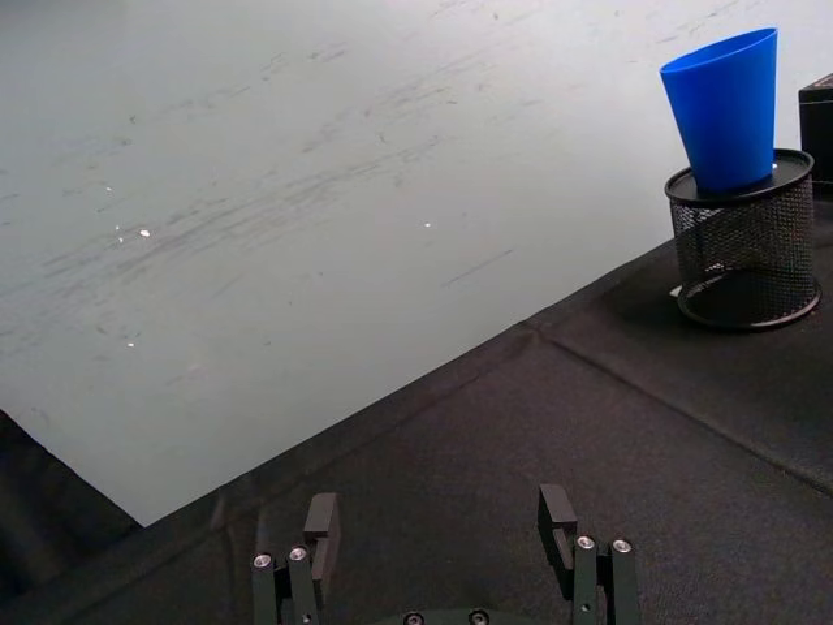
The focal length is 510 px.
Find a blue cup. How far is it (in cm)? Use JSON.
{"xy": [730, 104], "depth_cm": 29.9}
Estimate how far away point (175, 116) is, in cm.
57.5
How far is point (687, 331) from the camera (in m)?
0.372
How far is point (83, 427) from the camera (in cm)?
65.2
